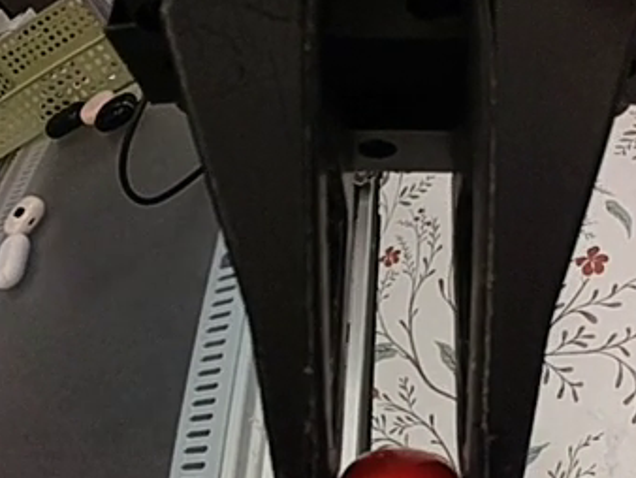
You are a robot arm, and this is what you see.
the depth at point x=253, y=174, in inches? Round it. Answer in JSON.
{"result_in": 3}
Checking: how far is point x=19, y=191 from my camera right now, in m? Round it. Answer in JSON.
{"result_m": 0.74}
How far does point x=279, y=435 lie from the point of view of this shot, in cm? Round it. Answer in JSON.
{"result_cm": 8}
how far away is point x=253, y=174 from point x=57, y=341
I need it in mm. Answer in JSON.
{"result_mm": 499}
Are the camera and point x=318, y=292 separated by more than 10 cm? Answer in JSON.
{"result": false}
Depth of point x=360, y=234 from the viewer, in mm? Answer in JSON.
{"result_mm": 436}
